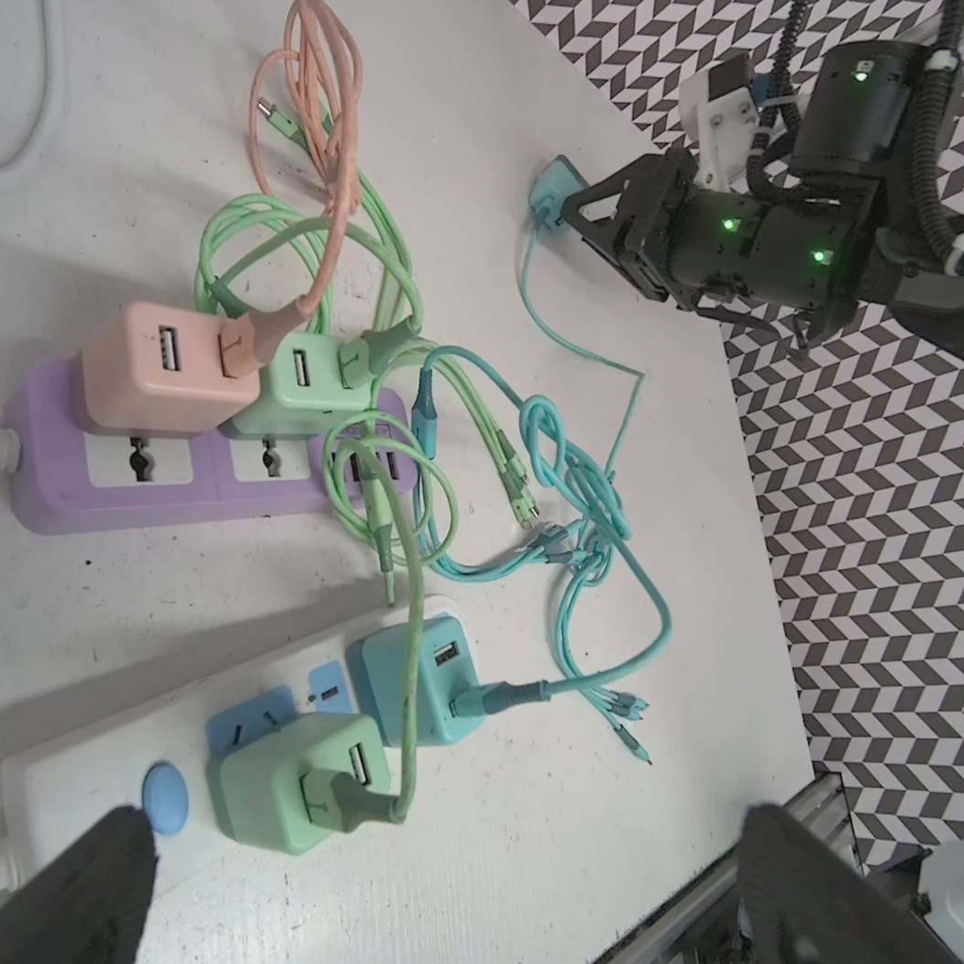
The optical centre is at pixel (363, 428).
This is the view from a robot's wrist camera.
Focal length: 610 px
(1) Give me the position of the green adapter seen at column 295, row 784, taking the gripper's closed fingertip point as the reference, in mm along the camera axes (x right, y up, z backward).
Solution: (-39, -29, -83)
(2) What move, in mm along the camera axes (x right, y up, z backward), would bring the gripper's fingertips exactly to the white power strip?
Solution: (-104, -27, -84)
